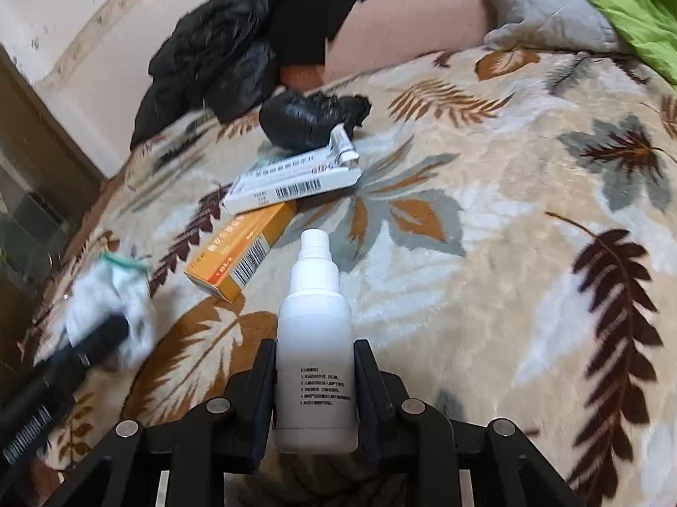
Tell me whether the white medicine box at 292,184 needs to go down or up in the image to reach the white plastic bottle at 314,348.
Down.
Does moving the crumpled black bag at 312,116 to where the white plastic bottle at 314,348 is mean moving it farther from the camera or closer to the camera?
Closer.
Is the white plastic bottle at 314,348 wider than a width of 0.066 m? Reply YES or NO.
NO.
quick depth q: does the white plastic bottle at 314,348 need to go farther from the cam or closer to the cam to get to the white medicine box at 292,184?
Farther.
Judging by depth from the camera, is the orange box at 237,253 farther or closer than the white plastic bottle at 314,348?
Farther.
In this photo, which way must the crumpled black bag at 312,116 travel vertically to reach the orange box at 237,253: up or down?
Down.
